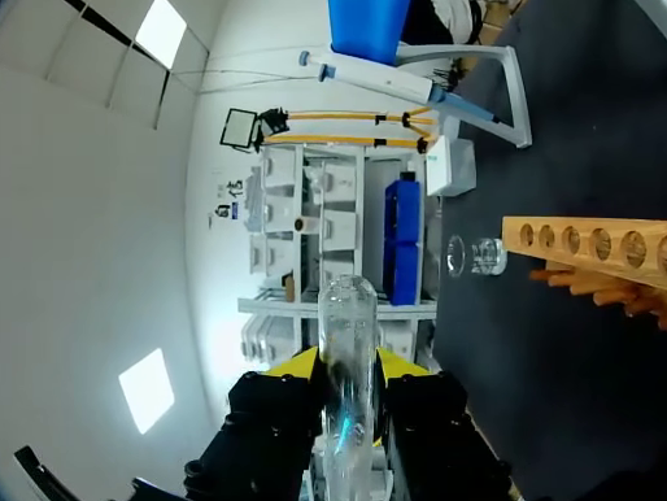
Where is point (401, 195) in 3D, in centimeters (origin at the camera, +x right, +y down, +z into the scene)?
(44.2, -36.1, 172.6)

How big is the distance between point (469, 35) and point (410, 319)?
6.257 feet

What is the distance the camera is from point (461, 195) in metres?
0.545

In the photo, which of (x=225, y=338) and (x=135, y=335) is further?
(x=225, y=338)

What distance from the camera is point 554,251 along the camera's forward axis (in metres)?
0.161

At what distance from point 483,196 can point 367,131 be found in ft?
6.629

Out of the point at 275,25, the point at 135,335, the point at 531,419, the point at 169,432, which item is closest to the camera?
the point at 531,419

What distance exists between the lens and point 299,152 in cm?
179.6

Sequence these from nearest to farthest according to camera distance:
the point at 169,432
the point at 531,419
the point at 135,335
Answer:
the point at 531,419, the point at 135,335, the point at 169,432

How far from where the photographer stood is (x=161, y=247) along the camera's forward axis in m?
2.104

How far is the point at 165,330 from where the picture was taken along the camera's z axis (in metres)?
2.122

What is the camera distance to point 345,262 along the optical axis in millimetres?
1917

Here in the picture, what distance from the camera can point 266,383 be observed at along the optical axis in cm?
9.6

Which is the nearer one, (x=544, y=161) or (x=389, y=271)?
(x=544, y=161)

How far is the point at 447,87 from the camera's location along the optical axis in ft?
6.938

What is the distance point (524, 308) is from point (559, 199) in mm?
157

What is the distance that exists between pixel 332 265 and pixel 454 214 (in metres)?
1.353

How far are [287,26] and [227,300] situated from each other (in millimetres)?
2971

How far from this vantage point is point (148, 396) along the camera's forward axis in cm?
165.2

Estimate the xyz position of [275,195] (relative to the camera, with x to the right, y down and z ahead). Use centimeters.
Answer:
(-41.6, -39.5, 191.3)

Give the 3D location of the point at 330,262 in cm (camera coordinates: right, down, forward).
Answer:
(-2.3, 8.5, 189.9)

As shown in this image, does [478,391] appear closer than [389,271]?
Yes

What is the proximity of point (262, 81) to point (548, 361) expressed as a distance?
9.522ft
